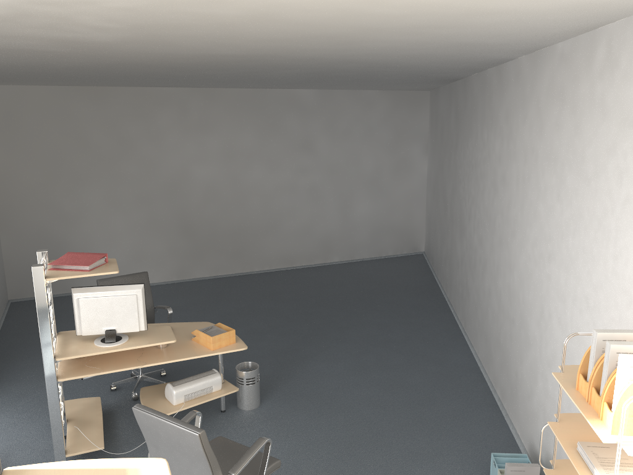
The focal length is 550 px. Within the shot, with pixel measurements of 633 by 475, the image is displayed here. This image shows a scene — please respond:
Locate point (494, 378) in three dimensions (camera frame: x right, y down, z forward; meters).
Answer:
(1.68, 1.33, 5.18)

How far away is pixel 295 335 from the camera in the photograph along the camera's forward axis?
6529 mm

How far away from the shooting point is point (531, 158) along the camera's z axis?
413 centimetres

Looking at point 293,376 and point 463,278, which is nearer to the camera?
point 293,376

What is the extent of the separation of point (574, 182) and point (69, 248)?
23.0 feet

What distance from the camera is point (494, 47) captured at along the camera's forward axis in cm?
378

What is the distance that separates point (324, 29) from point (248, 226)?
6.20 meters

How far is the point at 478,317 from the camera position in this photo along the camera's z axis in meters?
5.87

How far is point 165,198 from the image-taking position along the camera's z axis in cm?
839

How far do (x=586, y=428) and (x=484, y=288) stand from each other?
3.13m

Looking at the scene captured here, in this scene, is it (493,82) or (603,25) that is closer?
(603,25)

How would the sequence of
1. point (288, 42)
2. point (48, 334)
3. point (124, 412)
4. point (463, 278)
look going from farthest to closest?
1. point (463, 278)
2. point (124, 412)
3. point (48, 334)
4. point (288, 42)

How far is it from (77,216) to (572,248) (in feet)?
22.4

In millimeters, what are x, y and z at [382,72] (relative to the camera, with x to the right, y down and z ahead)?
(694, -1727, 5725)

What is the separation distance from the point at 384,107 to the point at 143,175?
4.21m

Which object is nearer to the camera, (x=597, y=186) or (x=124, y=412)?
(x=597, y=186)

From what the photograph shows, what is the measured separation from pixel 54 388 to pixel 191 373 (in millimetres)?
1825

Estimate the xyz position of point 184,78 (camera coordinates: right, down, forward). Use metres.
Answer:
(-1.53, -1.84, 6.35)

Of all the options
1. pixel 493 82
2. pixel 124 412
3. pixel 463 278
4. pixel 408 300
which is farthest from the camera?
pixel 408 300

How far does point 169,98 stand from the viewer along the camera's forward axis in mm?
8142

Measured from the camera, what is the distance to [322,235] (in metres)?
9.55

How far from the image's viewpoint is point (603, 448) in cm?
229

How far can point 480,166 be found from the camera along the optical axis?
5801 mm
